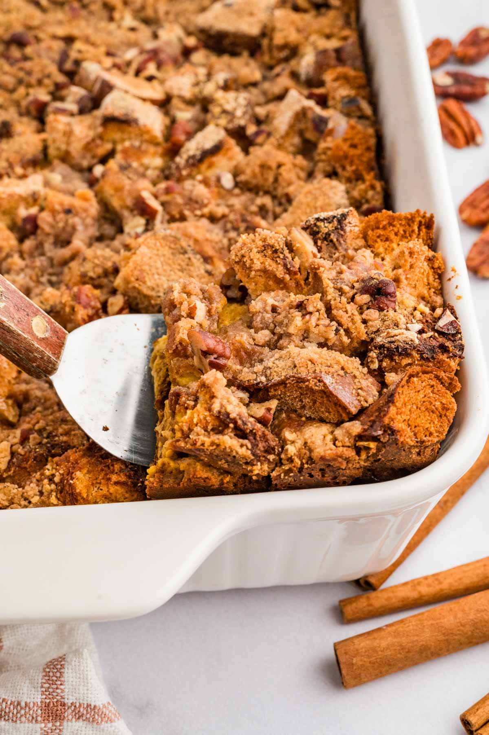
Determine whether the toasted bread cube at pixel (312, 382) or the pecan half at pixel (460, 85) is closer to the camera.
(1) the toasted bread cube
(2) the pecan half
(1) the toasted bread cube
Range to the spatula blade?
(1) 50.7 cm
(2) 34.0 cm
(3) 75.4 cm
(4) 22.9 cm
(2) 34.0 cm
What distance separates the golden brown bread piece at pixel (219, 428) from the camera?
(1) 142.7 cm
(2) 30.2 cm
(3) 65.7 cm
(2) 30.2 cm
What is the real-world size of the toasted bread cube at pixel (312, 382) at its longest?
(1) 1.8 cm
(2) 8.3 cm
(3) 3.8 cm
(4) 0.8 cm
(3) 3.8 cm
